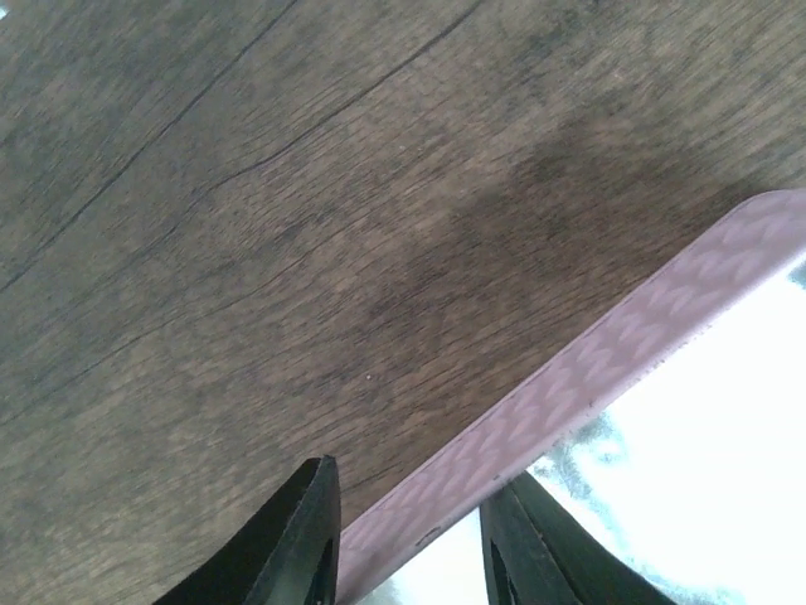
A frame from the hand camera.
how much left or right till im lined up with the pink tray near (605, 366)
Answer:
That's 3.4 cm right.
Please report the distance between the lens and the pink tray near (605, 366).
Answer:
It's roughly 8.6 cm from the lens.
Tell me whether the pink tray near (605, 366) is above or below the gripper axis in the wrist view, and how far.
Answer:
2.6 cm up relative to the gripper axis.
